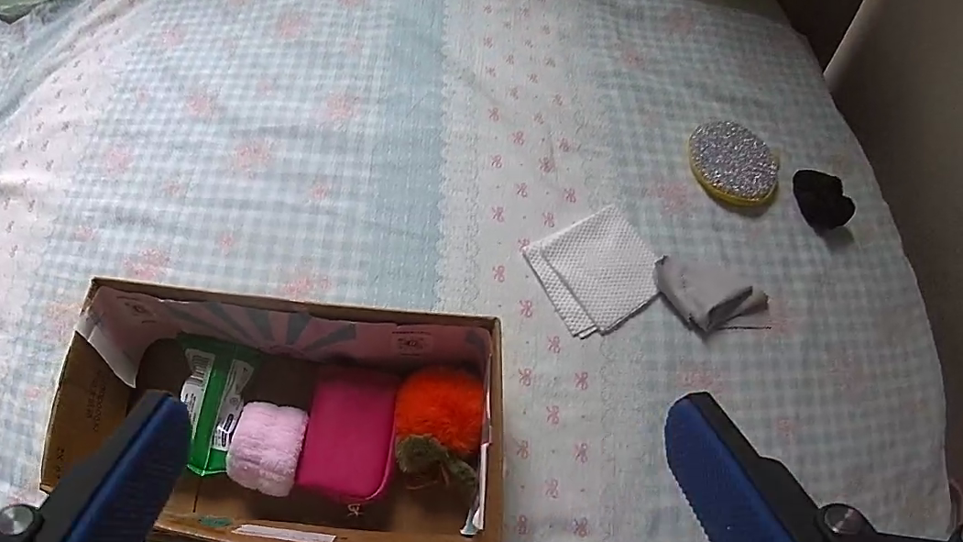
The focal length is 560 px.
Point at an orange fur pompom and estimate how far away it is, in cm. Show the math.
Position in the image: (441, 399)
Opposite edges: (432, 437), (455, 368)
Apparent size = √((455 − 432)² + (437 − 368)²) = 73 px
Physical size ≈ 5.1 cm
Distance from the camera = focal length × physical size ÷ apparent size = 560 × 5.1 ÷ 73 = 39.1 cm
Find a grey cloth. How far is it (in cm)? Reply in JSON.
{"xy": [710, 296], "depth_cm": 43.3}
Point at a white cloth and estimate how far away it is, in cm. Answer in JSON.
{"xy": [594, 267], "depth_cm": 46.5}
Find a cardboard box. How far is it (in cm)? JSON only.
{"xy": [431, 527], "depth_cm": 36.7}
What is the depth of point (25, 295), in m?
0.468
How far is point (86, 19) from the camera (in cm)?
67.4
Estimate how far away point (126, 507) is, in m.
0.082
